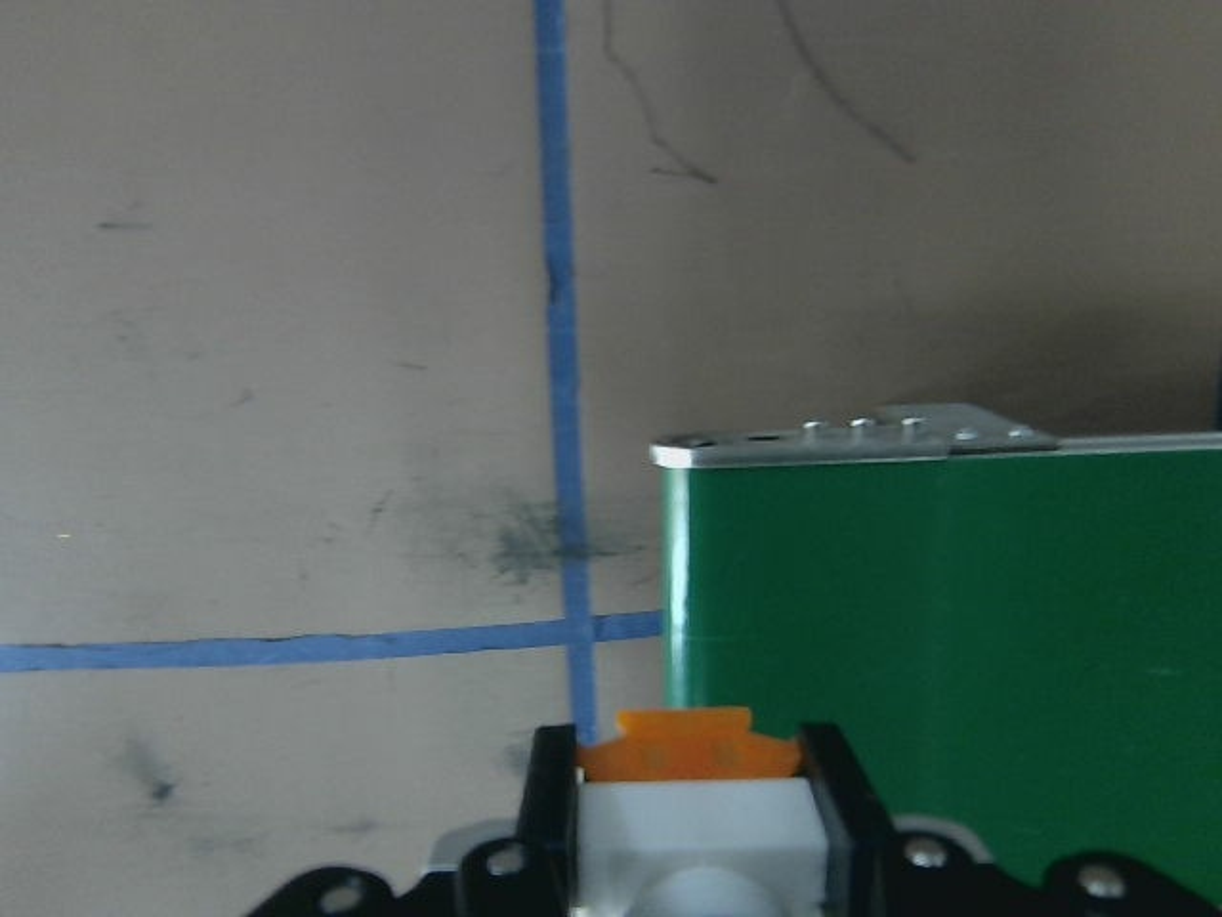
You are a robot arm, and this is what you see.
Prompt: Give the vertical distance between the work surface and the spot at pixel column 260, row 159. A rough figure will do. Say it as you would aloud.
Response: Zero centimetres

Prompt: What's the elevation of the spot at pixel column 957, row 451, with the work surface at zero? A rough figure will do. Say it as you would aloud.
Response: Seven centimetres

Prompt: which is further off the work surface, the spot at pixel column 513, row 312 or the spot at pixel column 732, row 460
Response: The spot at pixel column 732, row 460

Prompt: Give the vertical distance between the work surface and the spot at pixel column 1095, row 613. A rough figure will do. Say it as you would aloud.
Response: Seven centimetres

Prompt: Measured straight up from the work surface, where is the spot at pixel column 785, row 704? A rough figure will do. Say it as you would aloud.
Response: Seven centimetres

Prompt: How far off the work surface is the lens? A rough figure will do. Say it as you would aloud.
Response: Thirty-one centimetres

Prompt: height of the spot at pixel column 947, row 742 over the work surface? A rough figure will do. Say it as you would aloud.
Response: Seven centimetres

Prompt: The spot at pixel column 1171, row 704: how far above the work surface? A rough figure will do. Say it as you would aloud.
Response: Seven centimetres

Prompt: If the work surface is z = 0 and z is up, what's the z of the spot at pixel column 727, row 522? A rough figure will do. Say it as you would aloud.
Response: Seven centimetres

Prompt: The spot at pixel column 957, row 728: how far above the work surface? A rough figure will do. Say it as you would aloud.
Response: Seven centimetres

